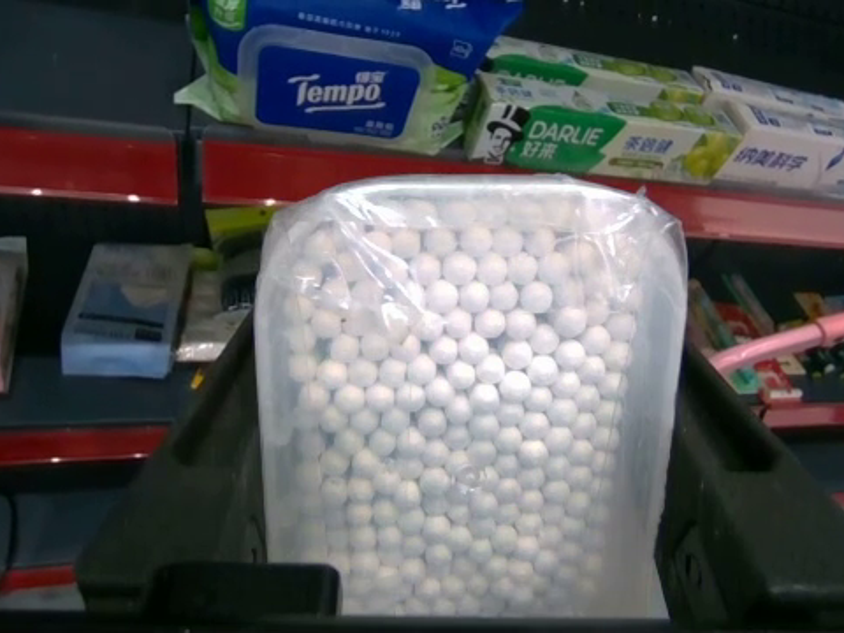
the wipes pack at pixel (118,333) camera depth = 27.5 in
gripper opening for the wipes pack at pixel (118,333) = 4.7 in
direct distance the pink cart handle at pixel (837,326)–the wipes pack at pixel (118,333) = 29.7 in
